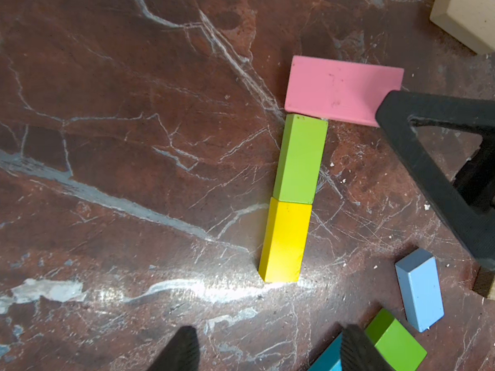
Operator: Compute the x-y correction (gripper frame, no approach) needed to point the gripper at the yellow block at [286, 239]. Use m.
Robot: Right by 0.010 meters, down by 0.023 meters.
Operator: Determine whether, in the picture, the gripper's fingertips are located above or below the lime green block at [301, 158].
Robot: Below.
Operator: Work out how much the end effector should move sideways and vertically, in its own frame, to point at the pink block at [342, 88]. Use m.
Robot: Right by 0.040 meters, up by 0.061 meters.
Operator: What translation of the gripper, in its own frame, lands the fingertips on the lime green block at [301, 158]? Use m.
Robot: Right by 0.019 meters, up by 0.023 meters, forward by 0.097 meters.
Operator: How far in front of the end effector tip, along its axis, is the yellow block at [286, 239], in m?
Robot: Approximately 0.081 meters.
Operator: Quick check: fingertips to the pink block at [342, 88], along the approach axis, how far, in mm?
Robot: Approximately 97 millimeters.
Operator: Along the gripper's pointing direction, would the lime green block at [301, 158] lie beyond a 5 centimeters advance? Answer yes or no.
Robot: Yes.
